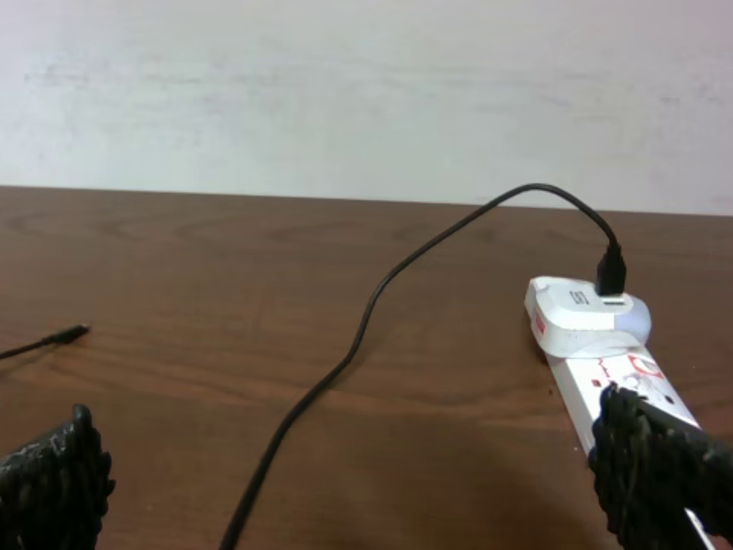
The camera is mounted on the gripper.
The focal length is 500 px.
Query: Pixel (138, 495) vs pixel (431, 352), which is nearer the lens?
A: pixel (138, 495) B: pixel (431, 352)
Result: A
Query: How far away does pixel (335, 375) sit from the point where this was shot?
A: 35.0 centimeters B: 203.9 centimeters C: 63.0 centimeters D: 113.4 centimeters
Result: A
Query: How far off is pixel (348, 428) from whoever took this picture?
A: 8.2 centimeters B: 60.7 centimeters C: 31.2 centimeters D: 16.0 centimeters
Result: C
